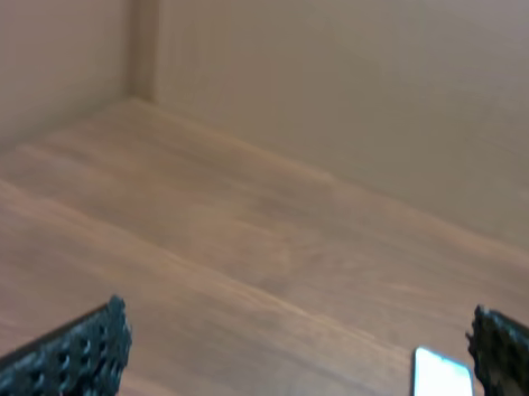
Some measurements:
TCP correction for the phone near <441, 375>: 0.17 meters to the right, 0.33 meters down.
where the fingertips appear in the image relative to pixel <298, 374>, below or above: Above.
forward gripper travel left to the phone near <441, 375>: 0.24 meters.
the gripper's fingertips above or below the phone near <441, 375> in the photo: Above.
